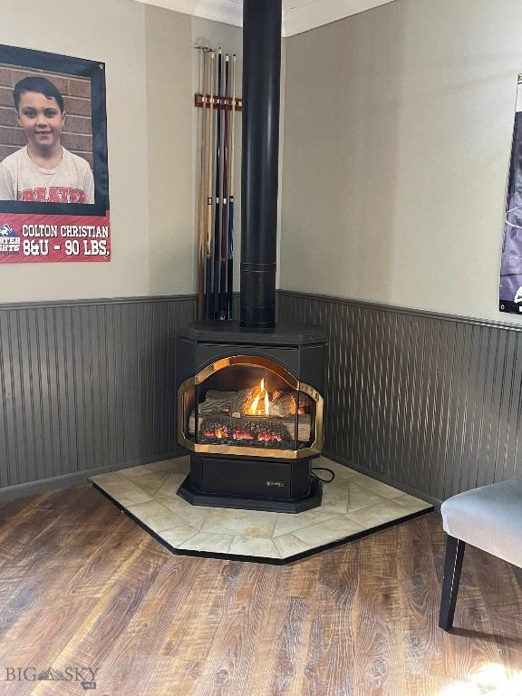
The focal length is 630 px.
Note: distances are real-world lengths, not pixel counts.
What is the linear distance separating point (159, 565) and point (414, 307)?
1.72m

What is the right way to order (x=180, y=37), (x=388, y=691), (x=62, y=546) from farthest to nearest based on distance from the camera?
1. (x=180, y=37)
2. (x=62, y=546)
3. (x=388, y=691)

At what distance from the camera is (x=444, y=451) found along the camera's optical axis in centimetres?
310

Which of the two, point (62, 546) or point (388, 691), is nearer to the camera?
point (388, 691)

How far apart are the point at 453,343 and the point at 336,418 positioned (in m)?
0.96

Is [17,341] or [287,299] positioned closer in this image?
[17,341]

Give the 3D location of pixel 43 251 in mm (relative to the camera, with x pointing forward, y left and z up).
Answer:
(3125, 1081, 479)

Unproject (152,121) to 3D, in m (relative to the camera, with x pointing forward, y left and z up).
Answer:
(3.36, 0.58, 1.21)

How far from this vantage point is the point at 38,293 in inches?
124

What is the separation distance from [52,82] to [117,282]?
1021 mm

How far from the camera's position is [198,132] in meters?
3.53

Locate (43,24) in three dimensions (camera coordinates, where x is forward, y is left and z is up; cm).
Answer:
(297, 102, 153)

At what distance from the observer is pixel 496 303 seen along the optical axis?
283 centimetres

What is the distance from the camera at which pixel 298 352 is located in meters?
2.95

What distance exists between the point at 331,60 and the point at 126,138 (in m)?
1.20

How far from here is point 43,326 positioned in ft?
10.5

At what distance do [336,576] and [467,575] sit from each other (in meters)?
0.54

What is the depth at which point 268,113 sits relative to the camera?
3.03 meters

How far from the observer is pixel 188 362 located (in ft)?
10.2

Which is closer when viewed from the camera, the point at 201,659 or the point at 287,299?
the point at 201,659

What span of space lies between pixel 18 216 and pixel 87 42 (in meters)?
0.93

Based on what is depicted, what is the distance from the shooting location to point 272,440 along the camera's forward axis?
3.04m

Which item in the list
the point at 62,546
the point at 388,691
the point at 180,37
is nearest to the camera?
the point at 388,691
